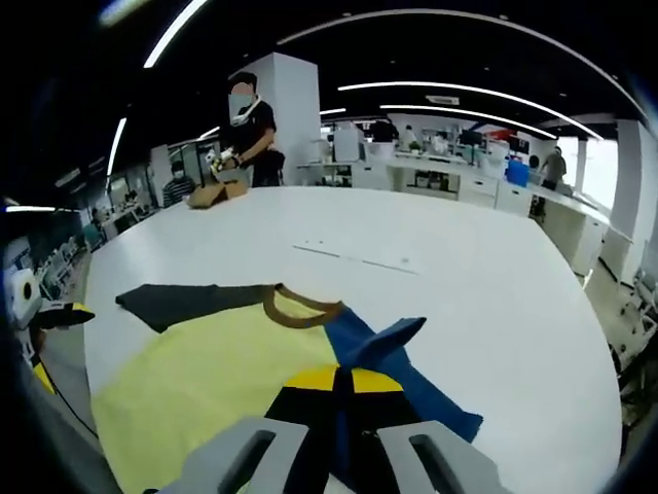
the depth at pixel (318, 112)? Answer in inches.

Estimated at 114.8 in.

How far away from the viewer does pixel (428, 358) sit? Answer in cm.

Looks like 23.5 cm.

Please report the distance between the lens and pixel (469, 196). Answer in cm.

That's 180.4 cm.

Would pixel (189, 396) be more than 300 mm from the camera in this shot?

No

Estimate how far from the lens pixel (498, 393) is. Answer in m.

Roughly 0.169 m.

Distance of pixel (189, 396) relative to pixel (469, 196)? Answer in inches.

That's roughly 92.6 in.

